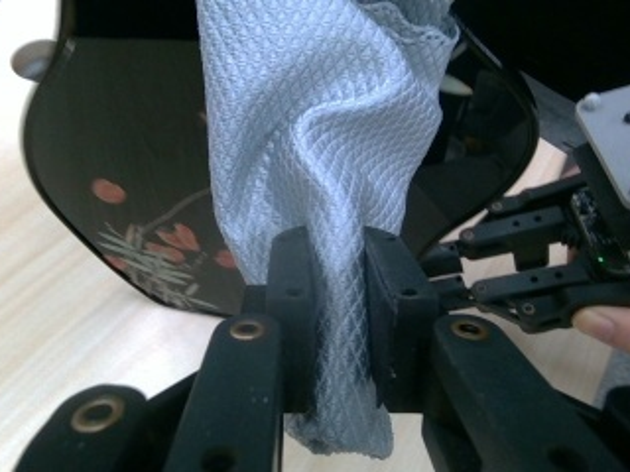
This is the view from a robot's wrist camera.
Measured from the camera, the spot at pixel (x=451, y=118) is 141 millimeters away.
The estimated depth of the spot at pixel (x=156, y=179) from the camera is 177 millimeters.
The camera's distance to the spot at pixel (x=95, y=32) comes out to 121 millimeters.
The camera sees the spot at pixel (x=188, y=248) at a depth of 220 millimeters.
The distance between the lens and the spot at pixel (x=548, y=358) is 325 millimeters.
